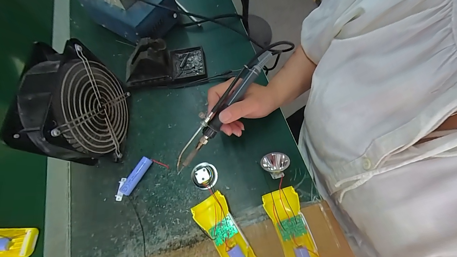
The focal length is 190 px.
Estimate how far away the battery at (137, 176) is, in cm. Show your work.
Opposite edges: (148, 158), (123, 194)
Actual size across the view ~ 7.2 cm
Apparent size = sqrt((148 - 123)**2 + (194 - 158)**2) = 44 px
Depth = focal length * actual size / apparent size = 190 * 7.2 / 44 = 31.1 cm
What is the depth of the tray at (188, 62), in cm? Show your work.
Opposite edges: (173, 67), (205, 62)
Actual size across the view ~ 6.8 cm
Apparent size = sqrt((205 - 173)**2 + (67 - 62)**2) = 32 px
Depth = focal length * actual size / apparent size = 190 * 6.8 / 32 = 40.4 cm
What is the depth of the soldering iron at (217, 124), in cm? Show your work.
Opposite edges: (267, 51), (177, 171)
Actual size across the view ~ 20.9 cm
Apparent size = sqrt((267 - 177)**2 + (171 - 51)**2) = 150 px
Depth = focal length * actual size / apparent size = 190 * 20.9 / 150 = 26.5 cm
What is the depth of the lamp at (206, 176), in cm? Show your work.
Opposite edges: (204, 162), (204, 189)
Actual size across the view ~ 4.5 cm
Apparent size = 189 - 162 = 27 px
Depth = focal length * actual size / apparent size = 190 * 4.5 / 27 = 31.7 cm
